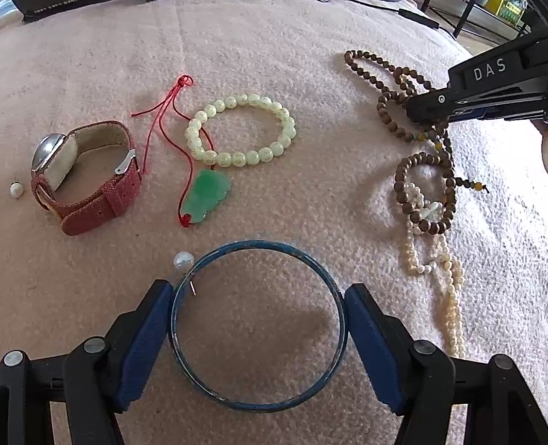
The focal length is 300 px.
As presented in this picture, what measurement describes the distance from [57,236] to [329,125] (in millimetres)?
168

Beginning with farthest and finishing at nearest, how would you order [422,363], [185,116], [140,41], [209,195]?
[140,41]
[185,116]
[209,195]
[422,363]

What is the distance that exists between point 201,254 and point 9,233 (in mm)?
109

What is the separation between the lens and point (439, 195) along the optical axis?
168 mm

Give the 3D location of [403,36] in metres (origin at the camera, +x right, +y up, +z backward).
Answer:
(0.162, 0.223, -0.288)

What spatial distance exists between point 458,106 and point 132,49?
249 millimetres

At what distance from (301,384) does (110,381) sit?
0.077 metres

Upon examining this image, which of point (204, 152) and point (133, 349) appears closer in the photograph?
point (133, 349)

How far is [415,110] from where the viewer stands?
0.185 m

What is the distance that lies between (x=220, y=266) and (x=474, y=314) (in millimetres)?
141

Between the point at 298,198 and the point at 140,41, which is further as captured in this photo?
the point at 140,41

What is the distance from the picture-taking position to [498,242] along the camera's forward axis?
0.162m

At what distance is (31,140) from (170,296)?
0.480 ft

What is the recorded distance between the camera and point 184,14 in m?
0.237

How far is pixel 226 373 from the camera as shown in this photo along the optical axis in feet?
0.352

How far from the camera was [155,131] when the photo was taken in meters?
0.158

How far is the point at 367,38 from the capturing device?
0.261m

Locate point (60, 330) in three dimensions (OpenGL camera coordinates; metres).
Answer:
(-0.092, -0.049, -0.099)

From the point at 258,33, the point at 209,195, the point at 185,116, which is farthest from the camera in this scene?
the point at 258,33

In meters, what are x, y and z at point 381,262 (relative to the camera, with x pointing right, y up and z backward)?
(0.053, -0.020, -0.141)

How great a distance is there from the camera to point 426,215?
6.16 inches

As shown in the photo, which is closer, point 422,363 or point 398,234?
point 422,363

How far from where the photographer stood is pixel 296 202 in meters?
0.149
